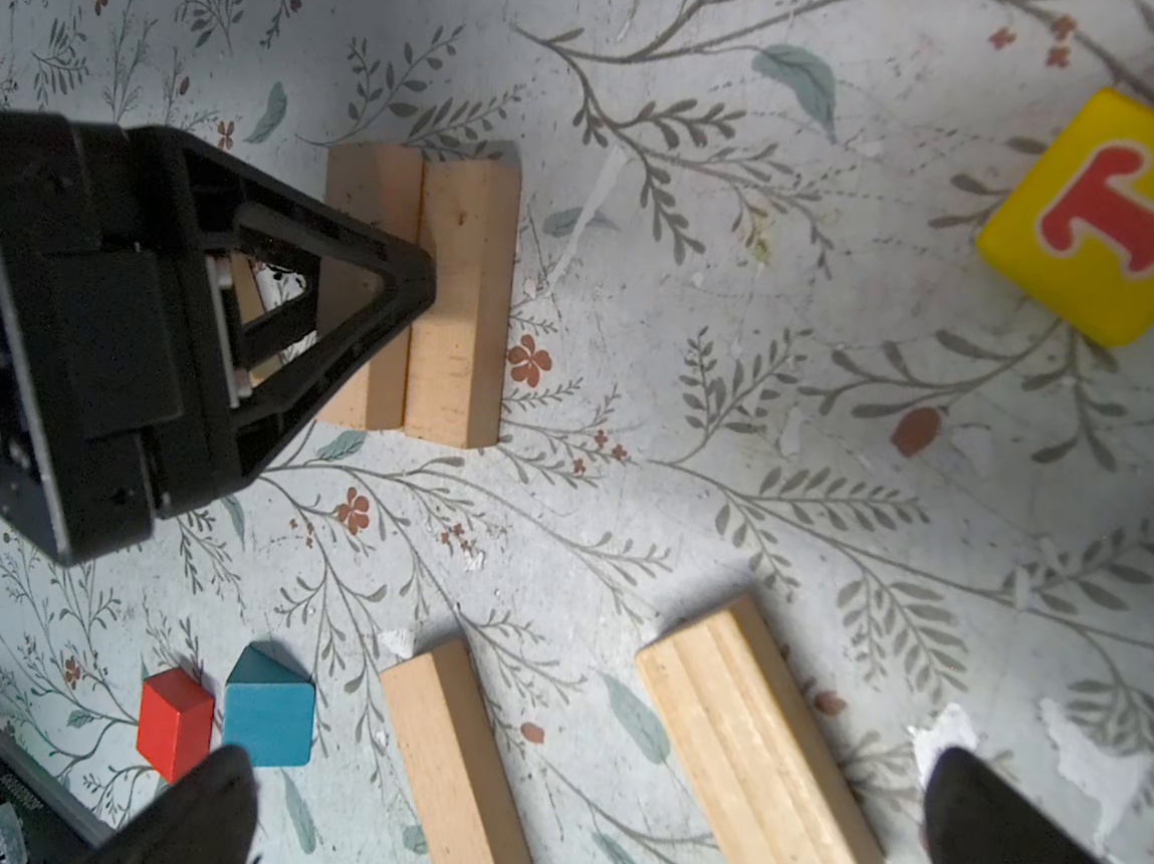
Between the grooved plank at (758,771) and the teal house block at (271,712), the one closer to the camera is the grooved plank.
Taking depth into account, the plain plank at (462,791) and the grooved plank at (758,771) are 9.0 centimetres apart.
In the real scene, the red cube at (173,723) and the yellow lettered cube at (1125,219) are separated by 33.3 centimetres, point to point.
